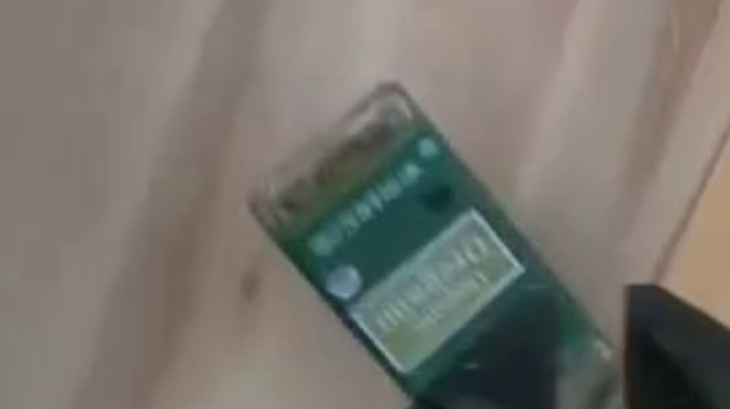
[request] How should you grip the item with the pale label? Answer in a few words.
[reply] Gently, across its narrower width.
[request] Check whether the point at (416, 254) lies at a greater depth than the spot at (688, 224). Return a boolean.
[reply] false
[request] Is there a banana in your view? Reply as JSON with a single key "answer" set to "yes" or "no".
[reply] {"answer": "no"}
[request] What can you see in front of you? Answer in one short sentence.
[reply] A green rectangular item with a pale label and a clear end lies on a light wood-look surface, with dark gripper parts at the bottom edge.
